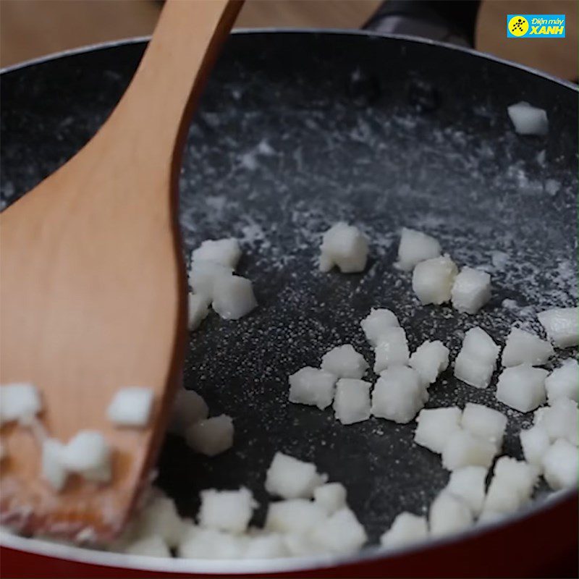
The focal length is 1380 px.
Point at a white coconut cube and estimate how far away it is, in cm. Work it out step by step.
Location: (210, 544)
Opposite edges: (179, 542), (244, 546)
Apparent size = √((244 − 179)² + (546 − 542)²) = 65 px
Actual size ≈ 1.6 cm
Distance = focal length × actual size ÷ apparent size = 1380 × 1.6 ÷ 65 = 34.0 cm
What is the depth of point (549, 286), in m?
0.41
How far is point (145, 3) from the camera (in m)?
0.49
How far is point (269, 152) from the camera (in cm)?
45.3
